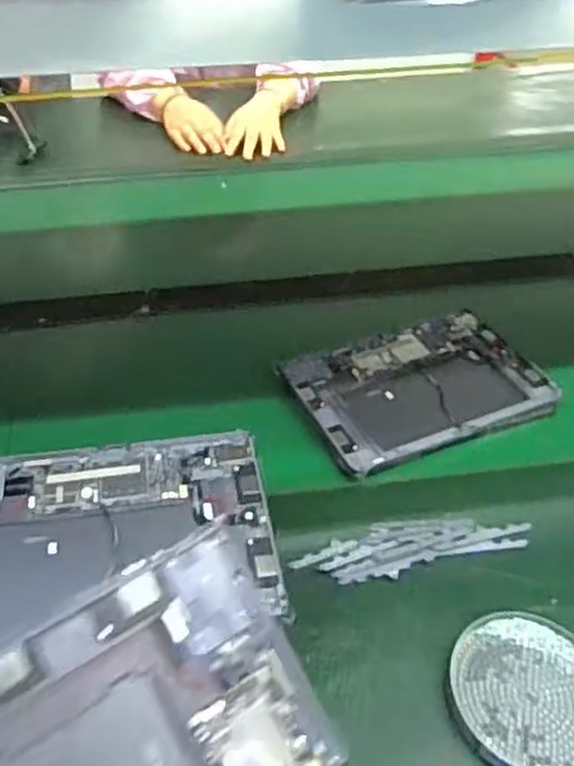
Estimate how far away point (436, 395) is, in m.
0.79
